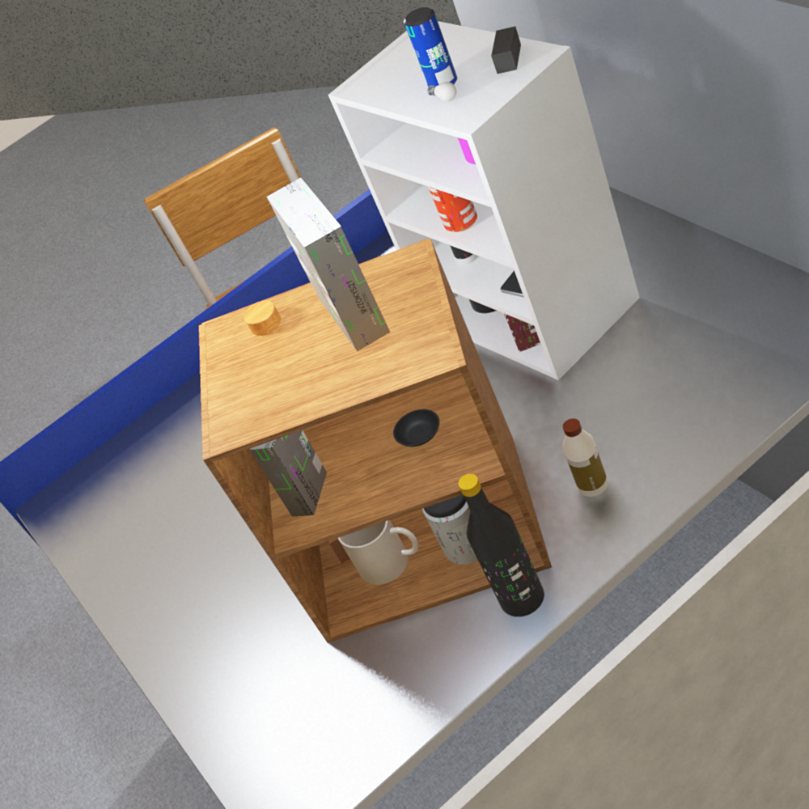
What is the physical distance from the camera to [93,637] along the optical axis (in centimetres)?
352.2

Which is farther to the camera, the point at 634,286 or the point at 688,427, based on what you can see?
the point at 634,286

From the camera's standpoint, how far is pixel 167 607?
7.488ft

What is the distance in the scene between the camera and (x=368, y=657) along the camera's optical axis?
6.727 ft

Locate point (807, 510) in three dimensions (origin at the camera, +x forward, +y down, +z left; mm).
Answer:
(1699, 146, -555)

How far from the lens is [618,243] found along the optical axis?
2327 mm

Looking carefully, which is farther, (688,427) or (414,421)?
(688,427)

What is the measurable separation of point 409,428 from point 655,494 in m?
0.435

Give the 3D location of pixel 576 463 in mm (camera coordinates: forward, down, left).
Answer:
(2071, 100, -289)

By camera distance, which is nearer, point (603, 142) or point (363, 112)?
point (363, 112)

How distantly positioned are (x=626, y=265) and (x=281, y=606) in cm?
91.4

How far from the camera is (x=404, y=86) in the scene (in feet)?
7.058

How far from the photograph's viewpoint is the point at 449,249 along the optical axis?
249.1cm

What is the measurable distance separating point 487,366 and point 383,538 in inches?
20.42

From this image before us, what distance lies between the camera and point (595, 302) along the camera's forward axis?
2343mm

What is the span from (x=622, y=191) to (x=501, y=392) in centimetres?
60.6

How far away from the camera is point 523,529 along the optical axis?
6.935 feet
